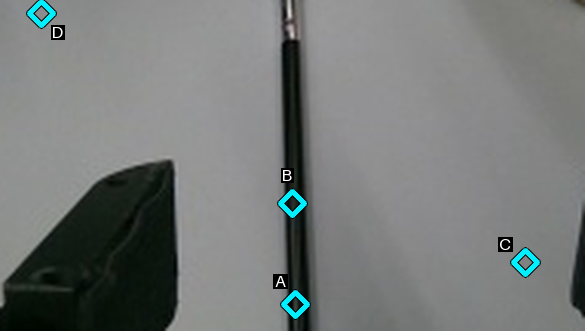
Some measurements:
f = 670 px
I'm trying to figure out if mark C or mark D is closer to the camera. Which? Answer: mark C
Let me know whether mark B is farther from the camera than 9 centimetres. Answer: Yes
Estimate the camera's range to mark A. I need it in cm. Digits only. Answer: 17.3
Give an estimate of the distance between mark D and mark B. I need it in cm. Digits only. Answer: 10.9
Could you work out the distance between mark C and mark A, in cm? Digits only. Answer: 6.1
